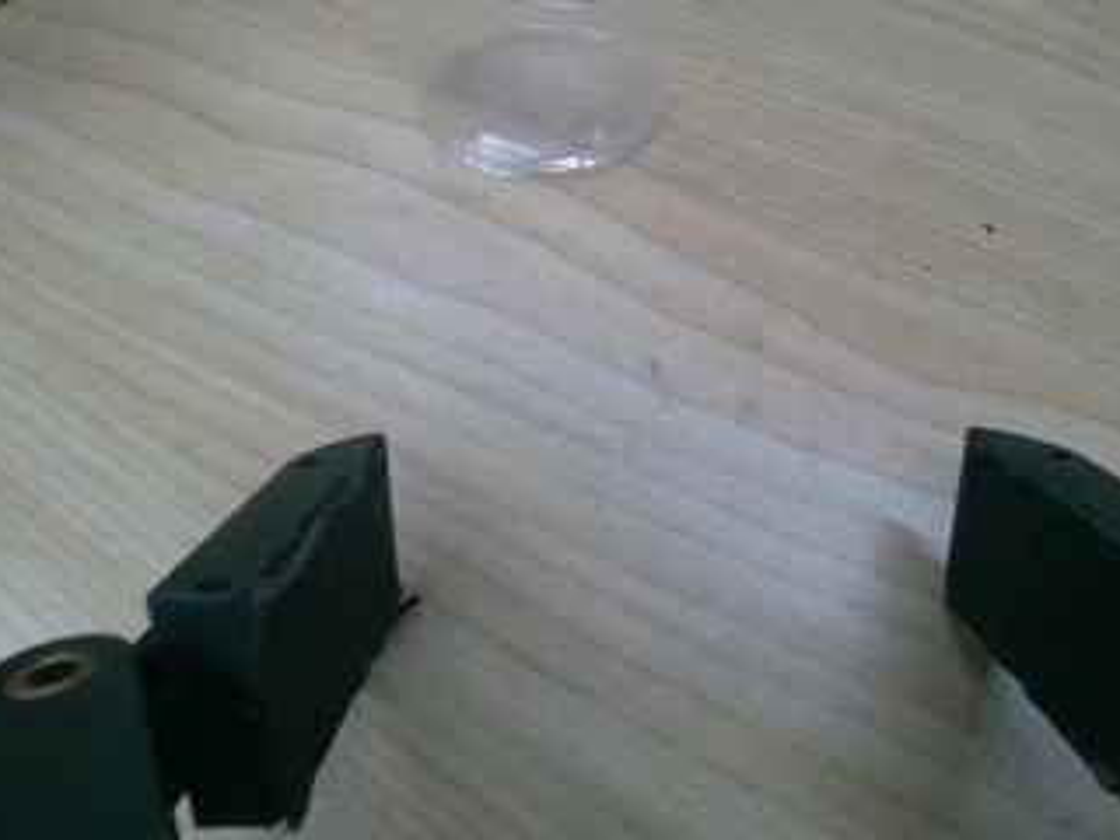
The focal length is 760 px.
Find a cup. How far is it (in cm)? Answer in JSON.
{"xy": [540, 71], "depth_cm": 15.7}
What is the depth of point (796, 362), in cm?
12.2
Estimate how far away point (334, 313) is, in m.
0.13
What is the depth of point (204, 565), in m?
0.06
